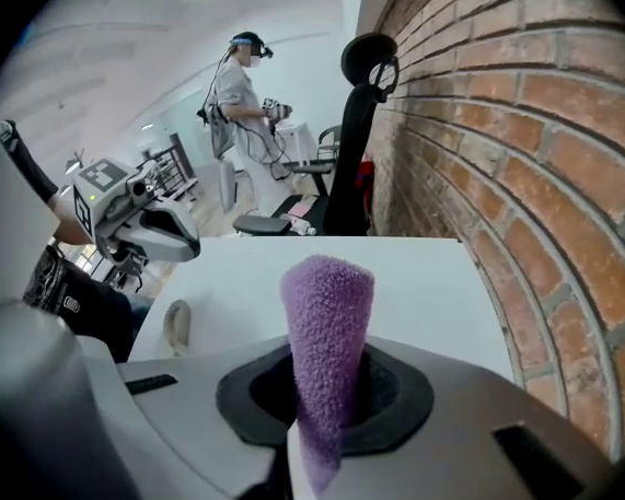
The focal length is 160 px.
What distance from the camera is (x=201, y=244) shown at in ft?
1.198

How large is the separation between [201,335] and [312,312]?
25.0 centimetres

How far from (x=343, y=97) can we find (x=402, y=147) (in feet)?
7.744

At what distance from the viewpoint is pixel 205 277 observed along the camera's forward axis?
0.295 metres

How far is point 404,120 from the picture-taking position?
0.485 metres

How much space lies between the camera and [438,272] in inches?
8.55

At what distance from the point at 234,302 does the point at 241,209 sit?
2051mm

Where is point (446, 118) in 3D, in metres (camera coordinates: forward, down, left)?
(0.239, -0.297, -0.290)

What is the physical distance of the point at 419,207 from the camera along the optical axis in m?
0.446

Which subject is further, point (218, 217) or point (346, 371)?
point (218, 217)

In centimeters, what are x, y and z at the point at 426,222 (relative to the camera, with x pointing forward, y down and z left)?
(40.4, -7.9, -32.3)

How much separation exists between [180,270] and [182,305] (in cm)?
10.7

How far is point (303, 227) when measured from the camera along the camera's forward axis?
800 mm

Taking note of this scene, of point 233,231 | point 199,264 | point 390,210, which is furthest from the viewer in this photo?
point 233,231

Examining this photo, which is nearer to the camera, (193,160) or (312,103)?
(312,103)

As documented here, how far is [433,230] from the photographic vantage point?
36.1cm

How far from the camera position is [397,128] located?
576mm

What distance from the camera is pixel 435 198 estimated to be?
0.346 metres

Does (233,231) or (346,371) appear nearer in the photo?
(346,371)

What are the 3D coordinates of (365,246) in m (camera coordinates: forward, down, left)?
(0.281, -0.006, -0.092)

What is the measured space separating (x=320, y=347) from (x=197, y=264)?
362mm

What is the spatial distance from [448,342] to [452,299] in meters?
0.066

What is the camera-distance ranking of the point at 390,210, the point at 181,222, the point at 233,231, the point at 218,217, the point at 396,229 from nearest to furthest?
the point at 181,222, the point at 396,229, the point at 390,210, the point at 233,231, the point at 218,217
